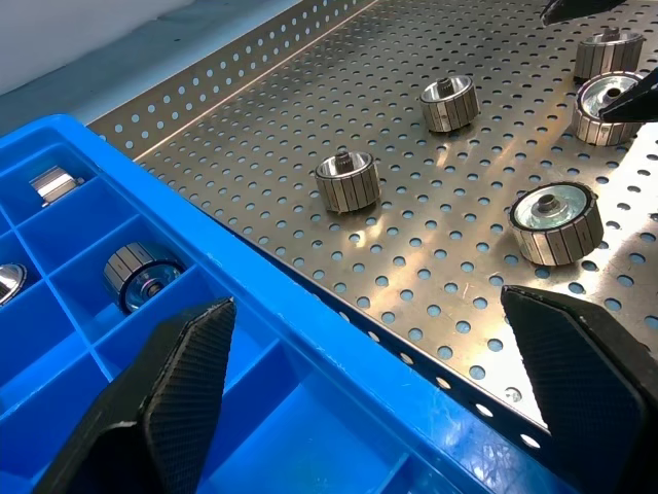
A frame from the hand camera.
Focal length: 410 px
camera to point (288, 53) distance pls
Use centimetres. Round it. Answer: 45cm
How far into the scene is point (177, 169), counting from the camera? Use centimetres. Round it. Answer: 35cm
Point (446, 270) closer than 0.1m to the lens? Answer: no
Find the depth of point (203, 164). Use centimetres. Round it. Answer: 35cm
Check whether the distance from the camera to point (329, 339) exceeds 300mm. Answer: no
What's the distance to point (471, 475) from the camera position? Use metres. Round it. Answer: 0.09m
